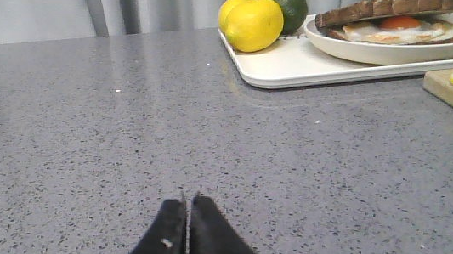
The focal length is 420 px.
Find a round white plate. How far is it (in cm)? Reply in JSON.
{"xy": [365, 53], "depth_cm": 42.5}
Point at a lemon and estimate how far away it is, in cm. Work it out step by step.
Position in the image: (253, 24)
Edges: (224, 25), (282, 25)
Apparent span = 282 - 224 = 58 px
Physical span ≈ 7.2 cm
Distance from the camera = focal length × physical span / apparent span = 420 × 7.2 / 58 = 52.1 cm
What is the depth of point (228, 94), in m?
0.411
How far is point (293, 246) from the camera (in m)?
0.214
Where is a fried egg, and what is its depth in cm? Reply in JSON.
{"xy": [402, 30], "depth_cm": 46.1}
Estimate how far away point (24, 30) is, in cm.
68.2
